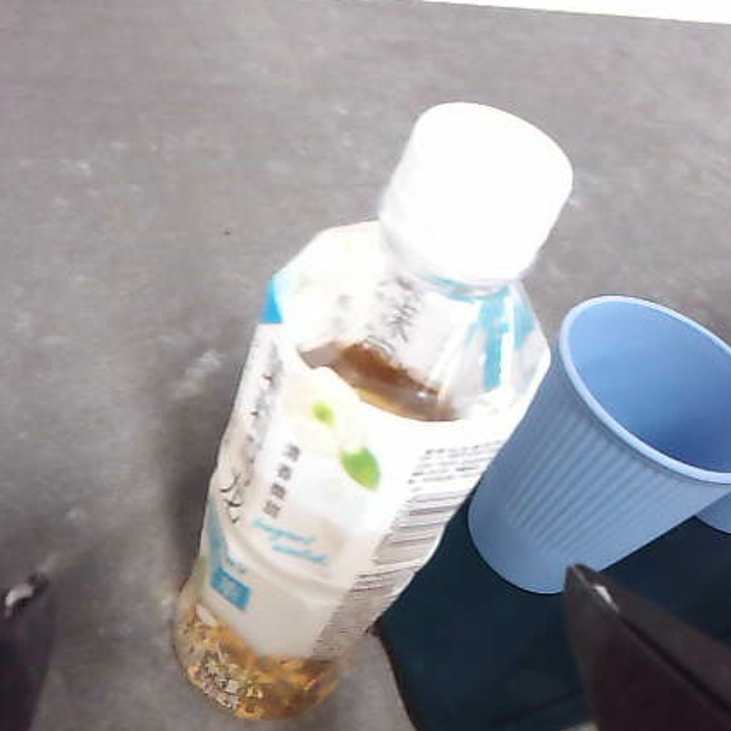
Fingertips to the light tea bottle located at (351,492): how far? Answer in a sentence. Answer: It measures 4.7 centimeters.
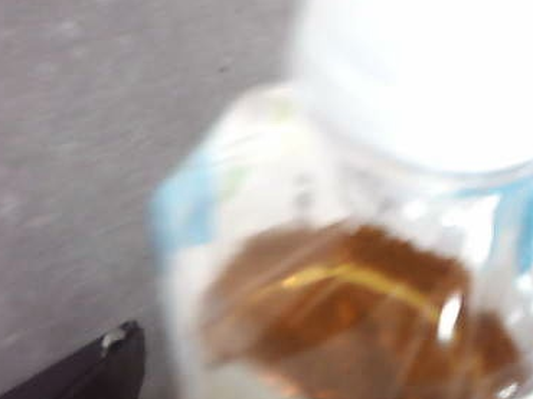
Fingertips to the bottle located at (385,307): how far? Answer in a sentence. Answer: It measures 4.7 centimeters.
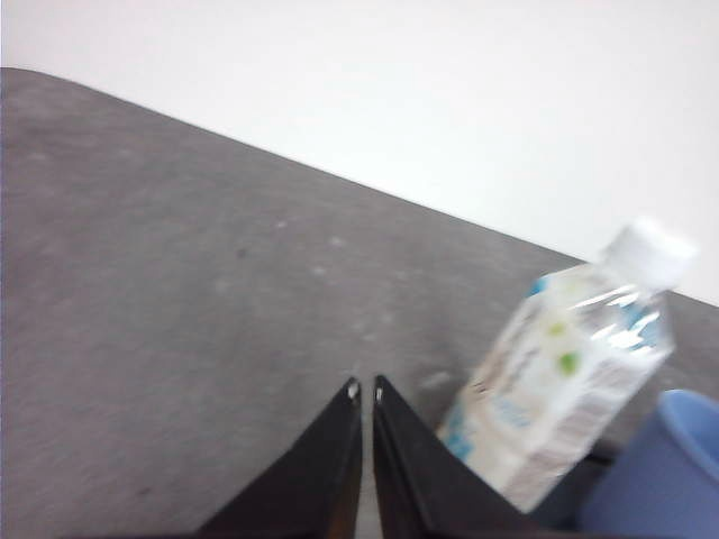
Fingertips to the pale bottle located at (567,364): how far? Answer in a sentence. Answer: It measures 13.5 centimeters.
